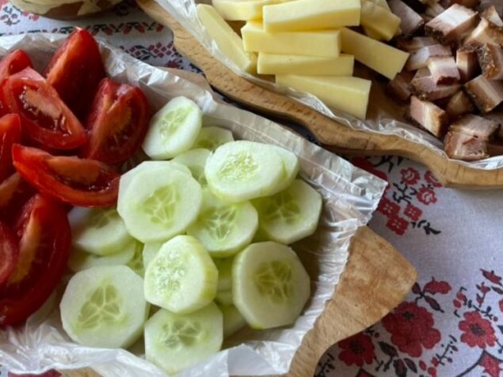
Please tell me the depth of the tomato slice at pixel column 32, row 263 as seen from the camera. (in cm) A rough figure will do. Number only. 48
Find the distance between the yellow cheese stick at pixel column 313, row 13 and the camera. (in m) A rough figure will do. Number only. 0.58
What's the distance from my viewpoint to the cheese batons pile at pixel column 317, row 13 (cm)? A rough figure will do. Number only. 58
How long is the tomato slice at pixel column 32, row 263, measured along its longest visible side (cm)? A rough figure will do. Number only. 8
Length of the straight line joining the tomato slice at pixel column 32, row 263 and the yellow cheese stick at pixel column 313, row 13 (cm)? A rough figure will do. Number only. 25
